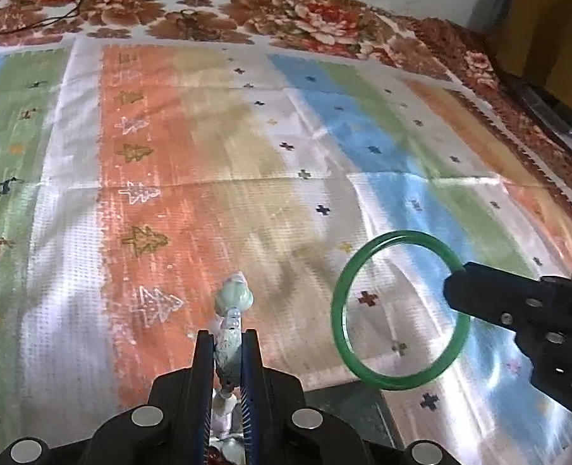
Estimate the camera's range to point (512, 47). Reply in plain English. Measured from the camera, point (512, 47) is 39.1 inches away.
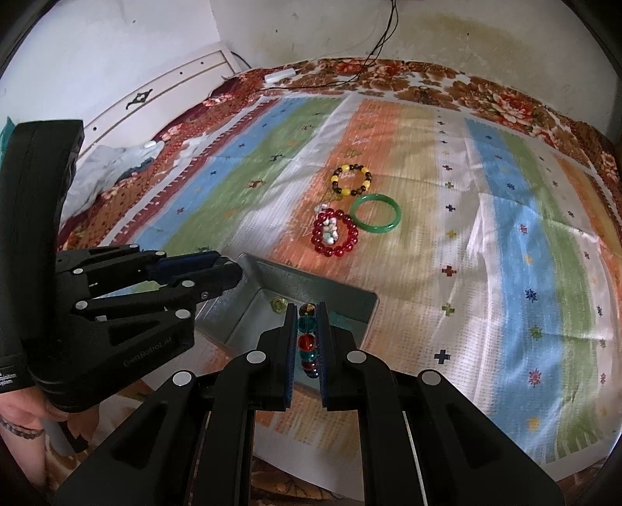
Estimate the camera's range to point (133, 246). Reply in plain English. Measured from the camera, point (133, 246) is 5.6 inches away.
